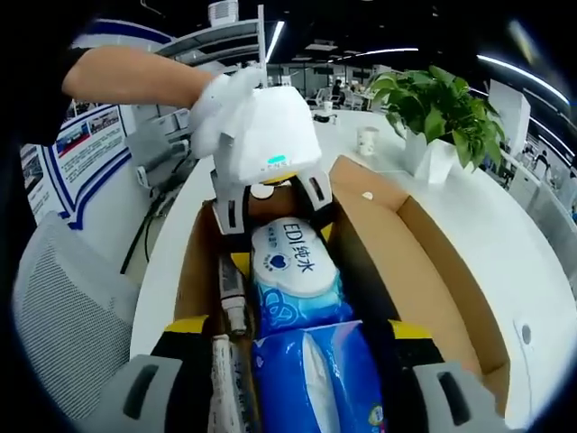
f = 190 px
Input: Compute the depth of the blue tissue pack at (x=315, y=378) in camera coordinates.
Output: That's 101 mm.
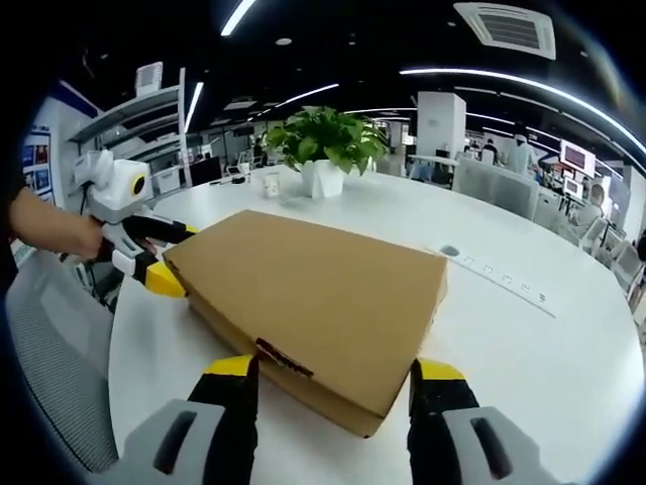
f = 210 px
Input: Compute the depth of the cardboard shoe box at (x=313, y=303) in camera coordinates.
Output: That's 131 mm.
